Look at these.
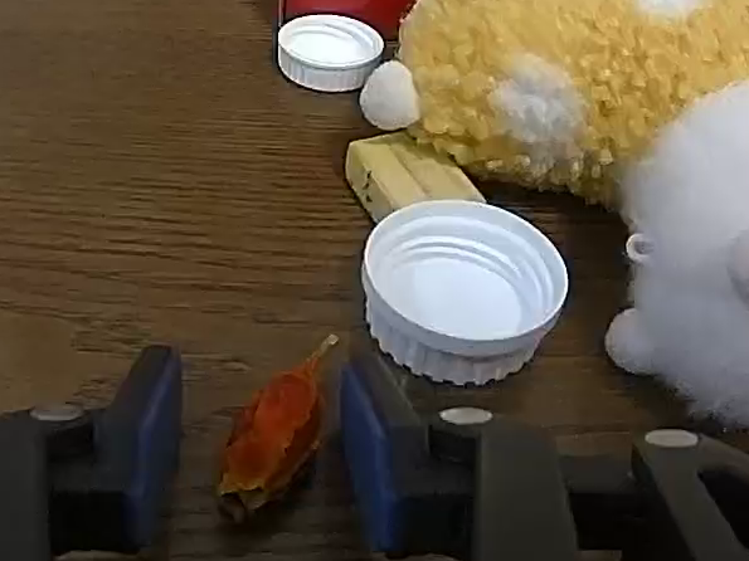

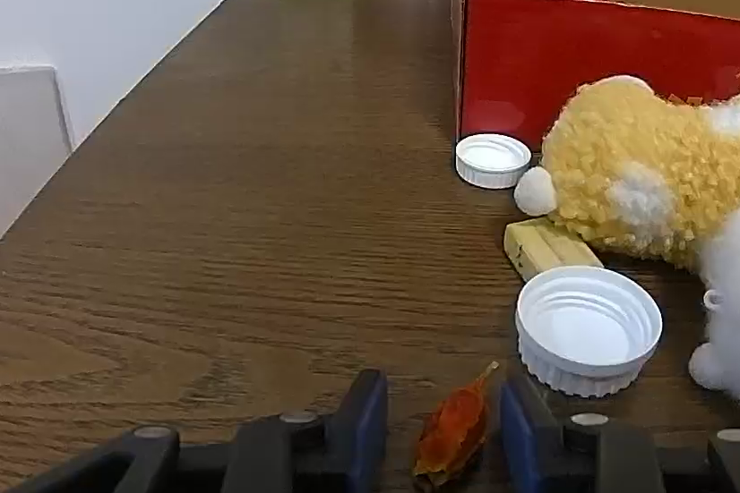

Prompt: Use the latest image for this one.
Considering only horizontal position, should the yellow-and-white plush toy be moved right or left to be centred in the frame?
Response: left

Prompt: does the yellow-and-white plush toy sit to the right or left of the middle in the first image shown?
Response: right

